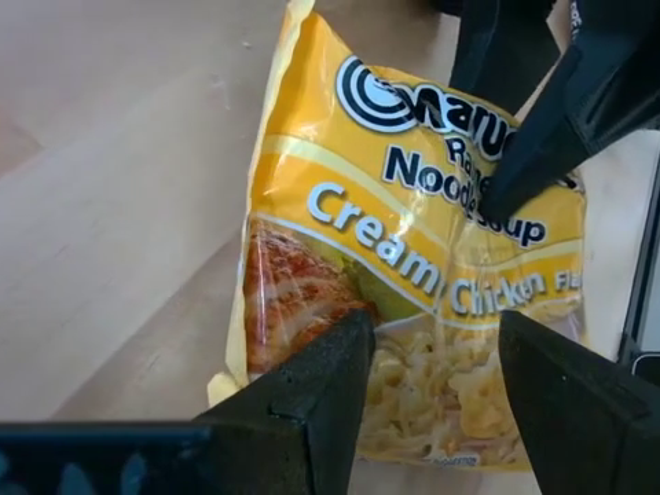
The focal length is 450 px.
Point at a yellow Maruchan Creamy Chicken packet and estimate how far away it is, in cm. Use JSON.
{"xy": [369, 238], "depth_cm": 9.8}
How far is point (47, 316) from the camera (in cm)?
8.2
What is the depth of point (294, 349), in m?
0.092
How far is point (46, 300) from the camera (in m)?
0.082
